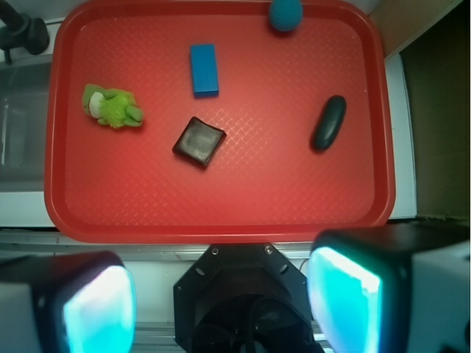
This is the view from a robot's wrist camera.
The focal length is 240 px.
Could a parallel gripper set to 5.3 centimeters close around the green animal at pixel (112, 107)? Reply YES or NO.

YES

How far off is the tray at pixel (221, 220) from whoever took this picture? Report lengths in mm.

~273 millimeters

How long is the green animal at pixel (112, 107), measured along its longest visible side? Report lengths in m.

~0.066 meters

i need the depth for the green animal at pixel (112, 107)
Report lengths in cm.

~24.8 centimeters

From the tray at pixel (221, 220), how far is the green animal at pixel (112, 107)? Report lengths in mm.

~168 millimeters

